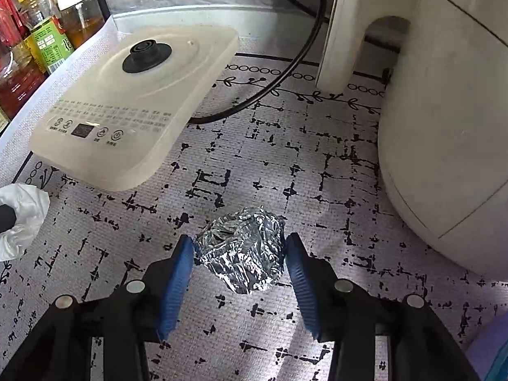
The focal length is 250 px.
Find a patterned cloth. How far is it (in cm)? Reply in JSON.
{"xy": [238, 360], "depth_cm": 11.2}
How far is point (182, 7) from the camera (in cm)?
26.9
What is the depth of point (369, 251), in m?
0.140
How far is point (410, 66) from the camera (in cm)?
11.2
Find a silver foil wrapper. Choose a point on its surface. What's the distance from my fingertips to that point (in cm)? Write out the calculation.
Where the fingertips would meet: pixel (239, 243), depth ≈ 12.9 cm
Silver foil wrapper: pixel (241, 247), depth ≈ 10.3 cm
Forward = object depth - fingertip depth = 10.3 - 12.9 = -2.6 cm
Right of the fingertips ≈ 0.0 cm
Down from the fingertips ≈ -0.6 cm
Straight-line distance = √(forward² + right² + down²) = √((-2.6)² + 0.0² + (-0.6)²) = 2.7 cm
